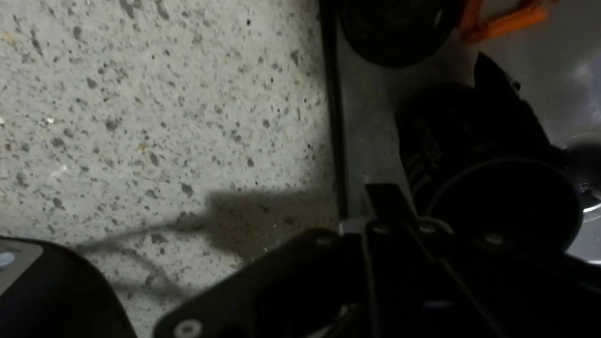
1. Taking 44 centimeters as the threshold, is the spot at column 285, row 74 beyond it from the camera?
no
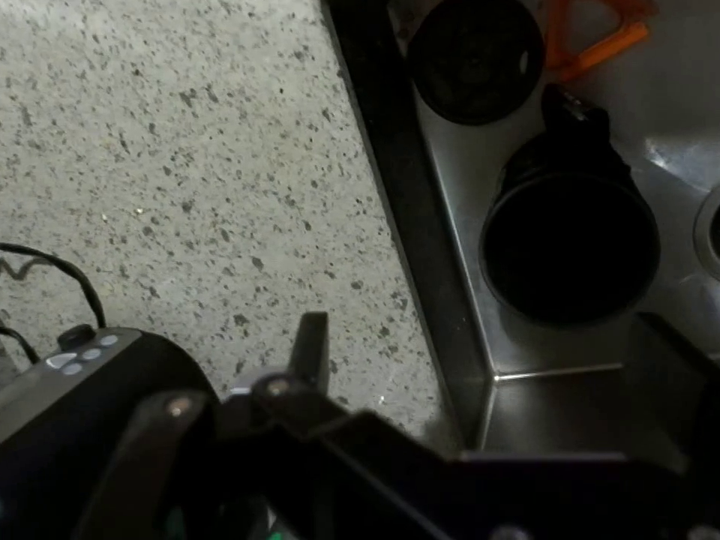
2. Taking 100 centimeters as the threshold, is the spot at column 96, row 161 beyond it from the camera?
no
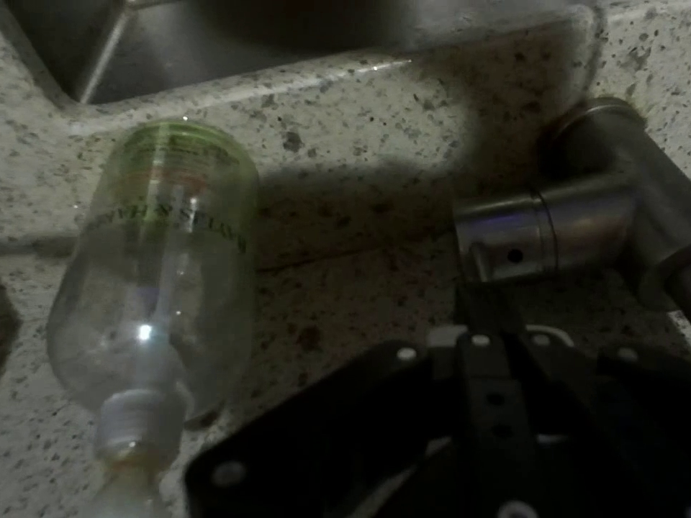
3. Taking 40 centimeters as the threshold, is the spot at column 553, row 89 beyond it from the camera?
no
